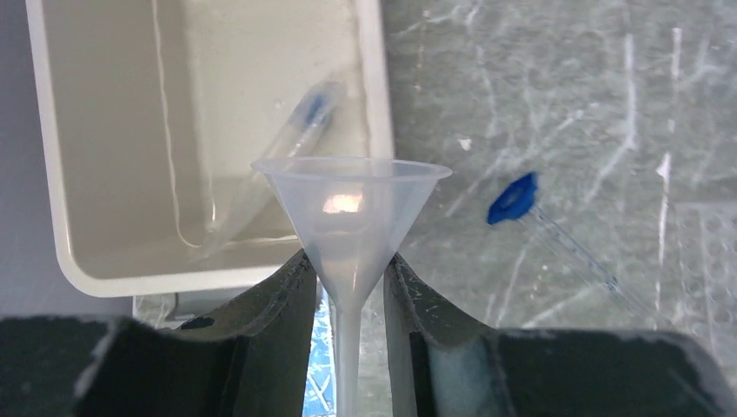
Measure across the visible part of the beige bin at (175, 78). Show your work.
True size: about 21.4 cm
Opposite edges: (44, 151), (390, 122)
Size in pixels = sqrt((390 - 44)^2 + (151 - 122)^2) = 347 px
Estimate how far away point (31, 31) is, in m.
0.23
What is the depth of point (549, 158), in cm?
34.1
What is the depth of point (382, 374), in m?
0.36
